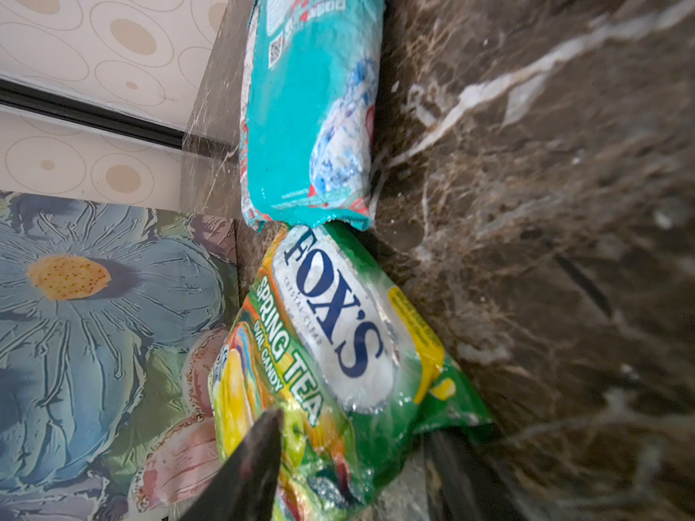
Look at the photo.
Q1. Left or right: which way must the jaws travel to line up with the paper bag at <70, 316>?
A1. left

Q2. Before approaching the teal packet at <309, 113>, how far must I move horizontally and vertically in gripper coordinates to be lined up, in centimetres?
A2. 1.4 centimetres left / 8.4 centimetres up

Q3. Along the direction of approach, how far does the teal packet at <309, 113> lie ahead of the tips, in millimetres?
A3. 58 millimetres

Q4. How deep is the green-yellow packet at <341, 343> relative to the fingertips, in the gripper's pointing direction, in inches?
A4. 0.8 inches

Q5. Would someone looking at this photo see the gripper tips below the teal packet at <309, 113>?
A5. yes

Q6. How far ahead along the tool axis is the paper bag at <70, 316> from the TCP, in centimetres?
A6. 7.6 centimetres

